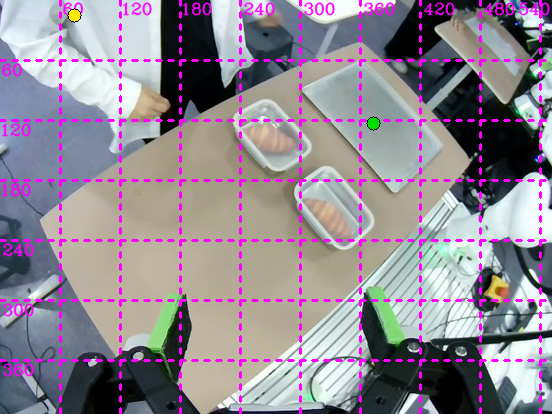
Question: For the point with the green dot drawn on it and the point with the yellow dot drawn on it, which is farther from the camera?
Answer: point with the green dot drawn on it

